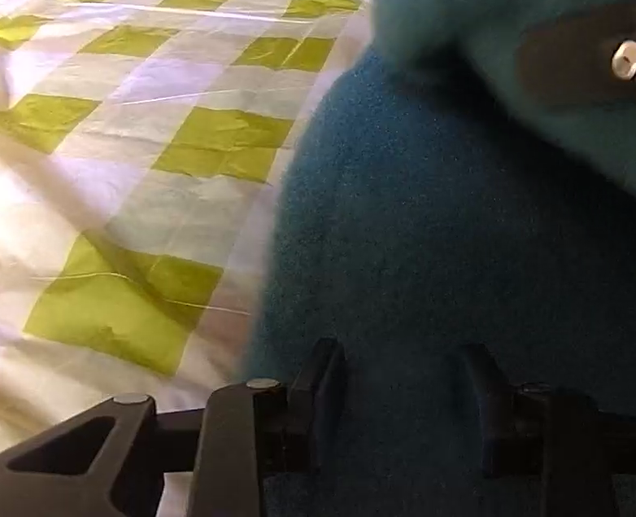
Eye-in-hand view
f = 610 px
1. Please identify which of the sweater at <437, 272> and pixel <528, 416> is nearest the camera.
pixel <528, 416>
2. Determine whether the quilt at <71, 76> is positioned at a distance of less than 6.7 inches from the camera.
No
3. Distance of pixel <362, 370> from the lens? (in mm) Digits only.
144
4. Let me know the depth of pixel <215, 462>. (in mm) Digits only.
80
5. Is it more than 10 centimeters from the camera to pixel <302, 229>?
Yes
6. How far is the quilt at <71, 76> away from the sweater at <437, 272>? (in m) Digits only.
0.275
